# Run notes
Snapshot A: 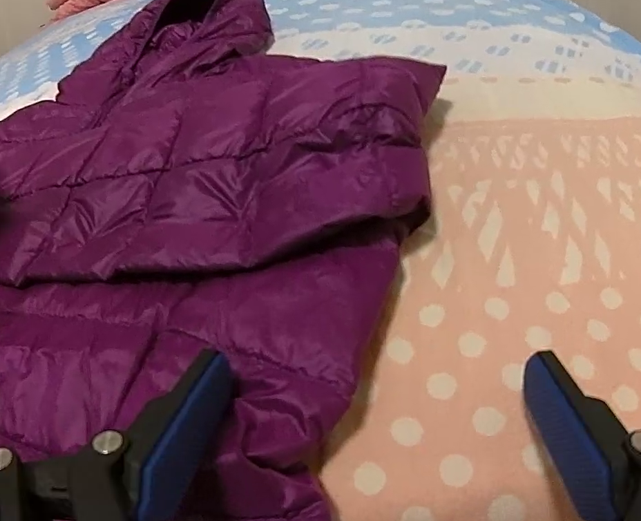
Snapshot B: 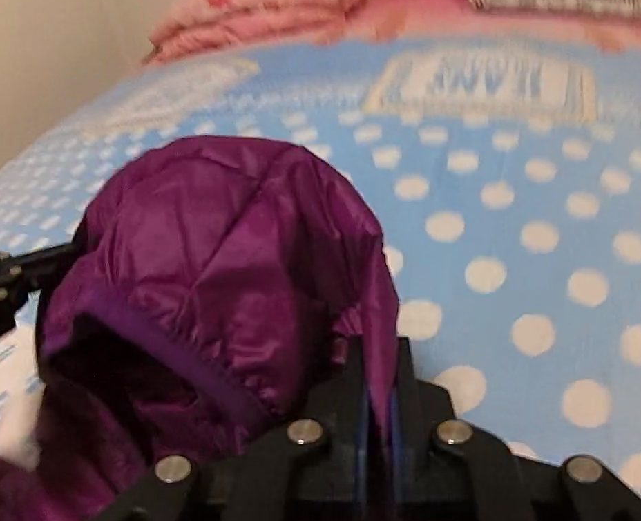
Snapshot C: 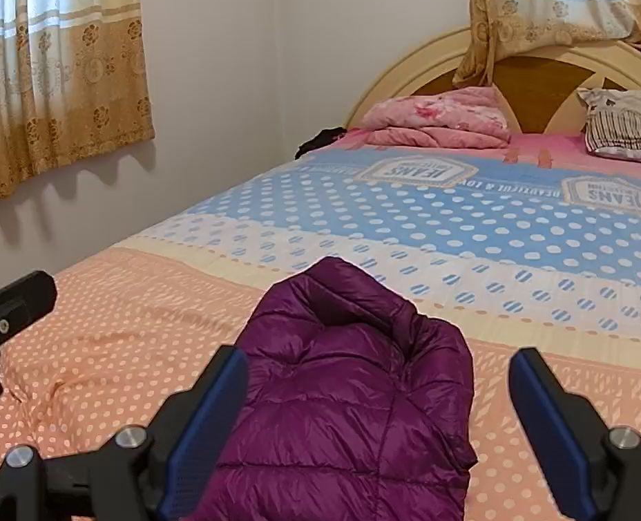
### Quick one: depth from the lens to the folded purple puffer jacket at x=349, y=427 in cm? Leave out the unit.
29.9

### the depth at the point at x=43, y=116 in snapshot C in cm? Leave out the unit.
124.8

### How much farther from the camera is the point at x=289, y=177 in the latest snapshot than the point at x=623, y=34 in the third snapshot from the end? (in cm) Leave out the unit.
84.4

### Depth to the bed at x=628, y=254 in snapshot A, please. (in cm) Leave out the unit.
15.8

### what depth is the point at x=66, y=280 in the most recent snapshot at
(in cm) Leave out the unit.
73.4

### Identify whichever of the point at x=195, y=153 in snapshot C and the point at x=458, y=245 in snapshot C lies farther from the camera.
point at x=195, y=153 in snapshot C

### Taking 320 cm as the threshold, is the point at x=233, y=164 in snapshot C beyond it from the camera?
No.

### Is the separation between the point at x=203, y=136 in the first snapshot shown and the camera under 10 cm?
No.

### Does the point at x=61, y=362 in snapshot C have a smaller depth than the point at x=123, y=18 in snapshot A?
Yes.

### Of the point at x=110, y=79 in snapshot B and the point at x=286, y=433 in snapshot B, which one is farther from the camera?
point at x=110, y=79 in snapshot B

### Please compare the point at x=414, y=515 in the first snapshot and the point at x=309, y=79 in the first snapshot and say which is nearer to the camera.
point at x=414, y=515 in the first snapshot

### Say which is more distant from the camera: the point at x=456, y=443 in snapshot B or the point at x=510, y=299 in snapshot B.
point at x=510, y=299 in snapshot B

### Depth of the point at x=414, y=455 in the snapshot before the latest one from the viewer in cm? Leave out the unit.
7.3

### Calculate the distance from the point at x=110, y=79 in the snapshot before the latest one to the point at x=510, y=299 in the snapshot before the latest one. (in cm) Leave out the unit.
220.9

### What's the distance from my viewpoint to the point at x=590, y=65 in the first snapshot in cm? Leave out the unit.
31.9

